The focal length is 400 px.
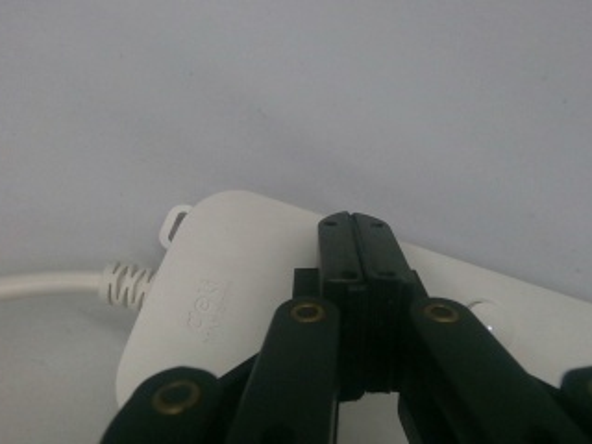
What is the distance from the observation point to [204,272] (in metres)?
0.114

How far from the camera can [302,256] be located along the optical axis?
4.64 inches

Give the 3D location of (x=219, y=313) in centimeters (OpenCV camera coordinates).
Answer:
(-2.1, 2.5, 11.1)

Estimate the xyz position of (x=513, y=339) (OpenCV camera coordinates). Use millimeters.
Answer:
(64, 34, 116)

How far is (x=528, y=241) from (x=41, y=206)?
185 millimetres

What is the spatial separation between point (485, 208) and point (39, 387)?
17.1 centimetres

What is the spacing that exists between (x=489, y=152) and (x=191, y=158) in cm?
12.5

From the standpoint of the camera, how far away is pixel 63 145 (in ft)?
0.499

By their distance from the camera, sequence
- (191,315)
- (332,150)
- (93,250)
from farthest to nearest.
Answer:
1. (332,150)
2. (93,250)
3. (191,315)

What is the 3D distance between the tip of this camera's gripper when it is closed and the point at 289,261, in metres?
0.015

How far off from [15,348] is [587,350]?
0.176m

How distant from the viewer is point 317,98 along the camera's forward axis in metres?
0.170

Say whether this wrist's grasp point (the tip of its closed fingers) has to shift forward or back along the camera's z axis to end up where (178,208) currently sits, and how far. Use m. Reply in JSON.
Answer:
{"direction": "forward", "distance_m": 0.034}

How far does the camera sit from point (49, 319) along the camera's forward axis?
0.133 m

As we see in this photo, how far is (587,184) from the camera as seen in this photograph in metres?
0.171

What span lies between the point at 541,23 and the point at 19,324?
0.260 metres

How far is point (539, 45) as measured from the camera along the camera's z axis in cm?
19.3

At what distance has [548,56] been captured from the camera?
0.192 m

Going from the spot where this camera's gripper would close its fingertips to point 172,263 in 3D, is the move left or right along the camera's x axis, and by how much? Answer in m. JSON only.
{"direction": "left", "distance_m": 0.046}

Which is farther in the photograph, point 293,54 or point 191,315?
point 293,54

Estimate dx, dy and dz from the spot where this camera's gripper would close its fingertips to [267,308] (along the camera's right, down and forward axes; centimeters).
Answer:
(-1.9, 1.7, 0.0)

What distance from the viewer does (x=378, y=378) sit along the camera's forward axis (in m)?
0.078

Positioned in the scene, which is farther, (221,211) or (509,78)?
(509,78)

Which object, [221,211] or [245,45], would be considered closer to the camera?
[221,211]

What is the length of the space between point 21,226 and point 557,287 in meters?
0.201

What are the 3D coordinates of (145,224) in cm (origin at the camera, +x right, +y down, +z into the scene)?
(-5.4, 0.1, 14.6)

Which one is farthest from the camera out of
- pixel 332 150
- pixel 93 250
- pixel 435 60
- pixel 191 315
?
pixel 435 60
